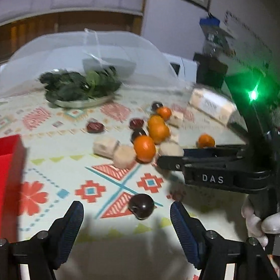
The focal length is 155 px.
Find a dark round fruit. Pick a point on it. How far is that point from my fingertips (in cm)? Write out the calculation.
Where the fingertips would meet: at (126, 202), depth ≈ 13.1 cm
Dark round fruit: at (141, 206), depth ≈ 15.3 cm
Forward = object depth - fingertip depth = 15.3 - 13.1 = 2.2 cm
Right of the fingertips ≈ 1.5 cm
Down from the fingertips ≈ 1.0 cm
Total distance = √(forward² + right² + down²) = √(2.2² + 1.5² + 1.0²) = 2.8 cm
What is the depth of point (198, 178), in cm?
12.4
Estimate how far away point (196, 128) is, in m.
0.329
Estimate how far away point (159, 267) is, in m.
0.125
